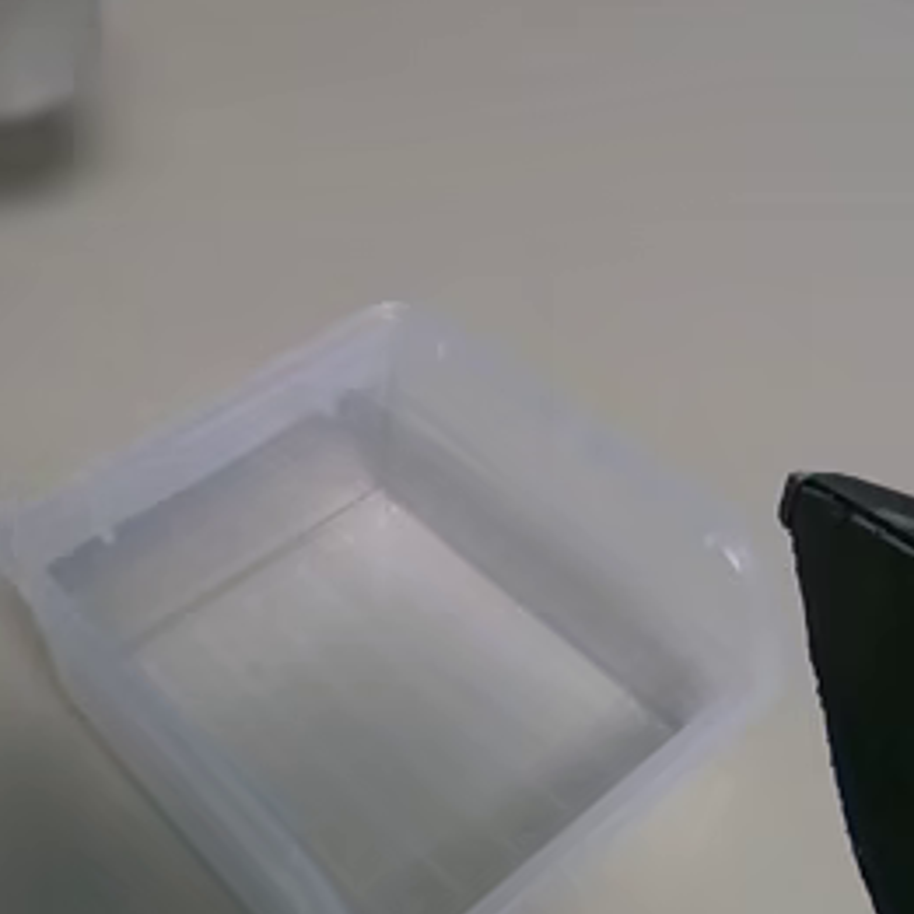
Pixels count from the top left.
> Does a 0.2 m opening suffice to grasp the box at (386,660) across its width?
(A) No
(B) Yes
(B)
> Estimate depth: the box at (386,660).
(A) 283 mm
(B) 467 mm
(A)
